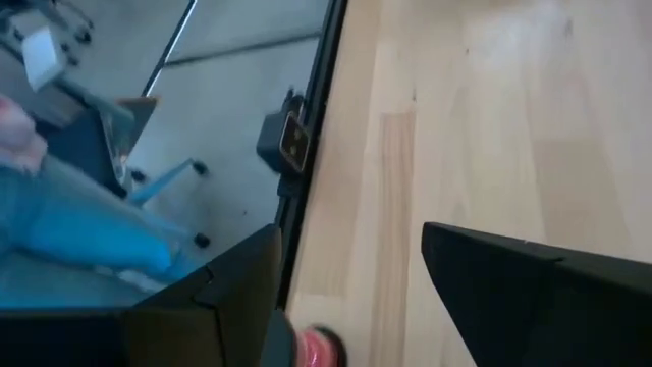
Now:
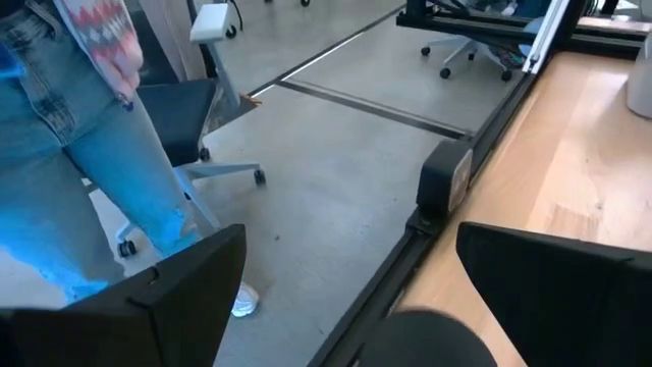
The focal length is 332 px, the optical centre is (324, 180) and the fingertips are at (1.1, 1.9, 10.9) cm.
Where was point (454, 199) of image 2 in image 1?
[299, 159]
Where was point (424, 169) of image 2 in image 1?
[260, 151]
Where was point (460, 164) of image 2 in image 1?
[284, 133]
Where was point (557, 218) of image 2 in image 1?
[385, 127]
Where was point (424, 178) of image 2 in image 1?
[264, 157]
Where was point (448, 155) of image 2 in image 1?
[273, 130]
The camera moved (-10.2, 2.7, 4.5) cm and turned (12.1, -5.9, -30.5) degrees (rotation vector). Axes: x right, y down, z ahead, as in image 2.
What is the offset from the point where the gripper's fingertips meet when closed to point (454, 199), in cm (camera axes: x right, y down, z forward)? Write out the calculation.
Match in image 1: (299, 159)
Lens distortion: small
Corrected for the turn = (299, 159) rotated by (-12.1, 5.9, 30.5) degrees = (328, 225)
Disparity in x = 328 − 454 = -126 px
Pixels from centre = 328 − 324 = 4 px
Depth = (focal length × move right − pixels from centre × move ahead) / disparity = (332 × (-10.2) − 4 × 4.5) / (-126) = (-3386.4 − 18) / (-126) = -3404.4 / (-126) = 27.0 cm
Right of the camera = (x − centre x) × depth / focal length = (454 − 324) × 27.0 / 332 = 10.6 cm
Down from the camera = (y − centre y) × depth / focal length = (199 − 180) × 27.0 / 332 = 1.5 cm
From the fingertips = (right, down, depth) − fingertips = (10.6, 1.5, 27.0) − (1.1, 1.9, 10.9) = (9.5, -0.4, 16.1) cm
Would the fingertips close on that exact spot? no
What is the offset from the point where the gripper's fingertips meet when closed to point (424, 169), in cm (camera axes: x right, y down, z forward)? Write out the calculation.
Match in image 1: (260, 151)
Lens distortion: small
Corrected for the turn = (260, 151) rotated by (-12.1, 5.9, 30.5) degrees = (299, 199)
Disparity in x = 299 − 424 = -125 px
Pixels from centre = 299 − 324 = -25 px
Depth = (focal length × move right − pixels from centre × move ahead) / disparity = (332 × (-10.2) − (-25) × 4.5) / (-125) = (-3386.4 − (-112.5)) / (-125) = -3273.9 / (-125) = 26.2 cm
Right of the camera = (x − centre x) × depth / focal length = (424 − 324) × 26.2 / 332 = 7.9 cm
Down from the camera = (y − centre y) × depth / focal length = (169 − 180) × 26.2 / 332 = -0.9 cm
From the fingertips = (right, down, depth) − fingertips = (7.9, -0.9, 26.2) − (1.1, 1.9, 10.9) = (6.8, -2.8, 15.3) cm
Would the fingertips close on that exact spot? no
